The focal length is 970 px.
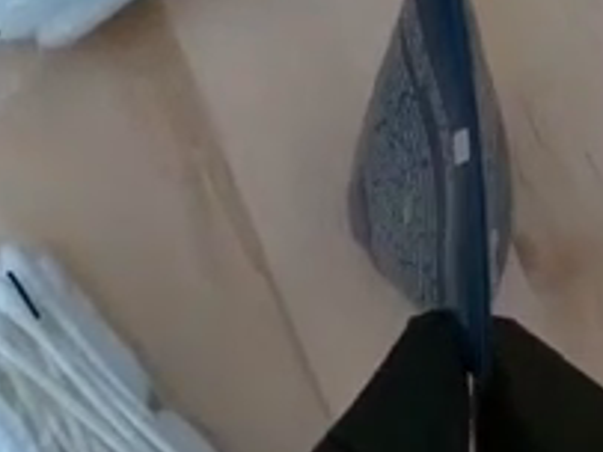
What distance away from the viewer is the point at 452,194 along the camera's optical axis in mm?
104

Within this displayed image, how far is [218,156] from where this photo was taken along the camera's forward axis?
0.193m

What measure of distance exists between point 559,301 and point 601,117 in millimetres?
38

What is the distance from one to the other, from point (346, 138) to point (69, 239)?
0.058m

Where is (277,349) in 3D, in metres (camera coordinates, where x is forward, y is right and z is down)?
(0.193, -0.004, 0.024)

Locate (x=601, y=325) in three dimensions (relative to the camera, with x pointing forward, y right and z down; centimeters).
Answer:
(18.8, 6.0, 2.0)

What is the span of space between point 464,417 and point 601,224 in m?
0.115

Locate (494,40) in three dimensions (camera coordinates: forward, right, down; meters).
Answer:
(0.188, 0.039, -0.037)

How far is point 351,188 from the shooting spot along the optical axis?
0.180 meters

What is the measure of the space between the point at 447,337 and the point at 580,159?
0.336 ft

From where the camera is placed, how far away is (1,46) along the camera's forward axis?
19.5 cm

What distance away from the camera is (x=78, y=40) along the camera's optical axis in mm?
185

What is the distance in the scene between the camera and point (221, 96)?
192mm

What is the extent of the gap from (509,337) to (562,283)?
3.81 inches

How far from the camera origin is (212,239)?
193 mm

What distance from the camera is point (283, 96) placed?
0.192 m

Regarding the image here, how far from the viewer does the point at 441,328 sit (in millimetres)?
100
